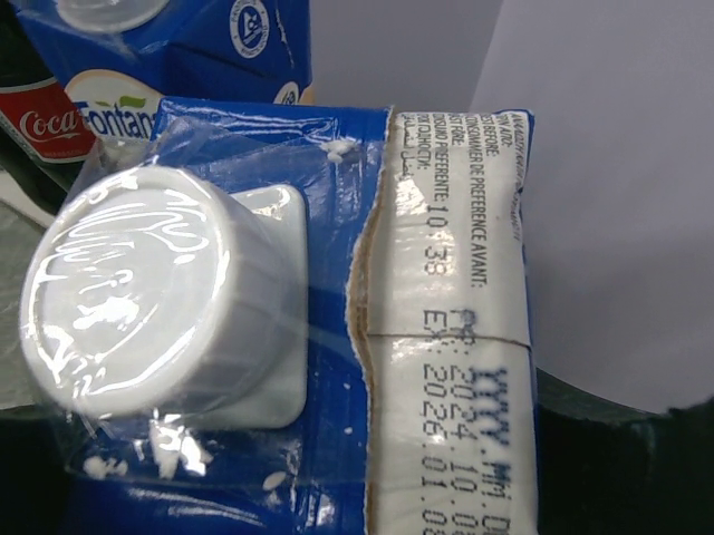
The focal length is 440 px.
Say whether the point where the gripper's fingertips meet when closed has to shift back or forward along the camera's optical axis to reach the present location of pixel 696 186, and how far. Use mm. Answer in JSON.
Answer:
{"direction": "forward", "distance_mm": 109}

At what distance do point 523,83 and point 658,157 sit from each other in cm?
23.9

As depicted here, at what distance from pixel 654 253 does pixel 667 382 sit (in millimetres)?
85

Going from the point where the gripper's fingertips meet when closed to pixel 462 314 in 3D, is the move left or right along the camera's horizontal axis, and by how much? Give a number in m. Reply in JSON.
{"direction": "right", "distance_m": 0.018}

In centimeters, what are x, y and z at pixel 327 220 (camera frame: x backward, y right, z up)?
(-6.8, -0.6, 0.7)

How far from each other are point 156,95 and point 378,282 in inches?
3.78

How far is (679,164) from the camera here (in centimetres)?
26.9

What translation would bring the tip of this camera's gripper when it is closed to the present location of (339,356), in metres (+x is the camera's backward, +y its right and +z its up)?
(0.087, 0.002, 0.006)

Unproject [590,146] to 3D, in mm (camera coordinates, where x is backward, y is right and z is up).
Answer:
(-362, 188, 99)

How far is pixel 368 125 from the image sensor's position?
0.243ft

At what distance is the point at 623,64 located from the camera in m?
0.319

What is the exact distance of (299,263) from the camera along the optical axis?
2.49 inches

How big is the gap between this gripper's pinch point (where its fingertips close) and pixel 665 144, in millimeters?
258

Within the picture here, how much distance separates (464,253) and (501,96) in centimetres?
55.4

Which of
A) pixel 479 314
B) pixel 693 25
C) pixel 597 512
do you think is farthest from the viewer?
pixel 693 25

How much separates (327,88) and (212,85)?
1.813ft

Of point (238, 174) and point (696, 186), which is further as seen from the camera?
point (696, 186)

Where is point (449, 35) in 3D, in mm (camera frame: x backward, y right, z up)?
(-568, 109, 301)

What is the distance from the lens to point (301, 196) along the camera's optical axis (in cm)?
6.9

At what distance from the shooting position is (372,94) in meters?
0.646

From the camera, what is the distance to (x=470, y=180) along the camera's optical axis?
6.7 cm

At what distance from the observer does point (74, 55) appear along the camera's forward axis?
0.404 feet

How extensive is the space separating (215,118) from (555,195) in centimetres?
40.2

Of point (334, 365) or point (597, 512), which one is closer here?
point (597, 512)

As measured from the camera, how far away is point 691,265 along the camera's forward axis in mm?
263

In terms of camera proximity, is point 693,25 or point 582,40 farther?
point 582,40

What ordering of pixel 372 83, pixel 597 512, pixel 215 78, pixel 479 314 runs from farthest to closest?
pixel 372 83 > pixel 215 78 > pixel 479 314 > pixel 597 512
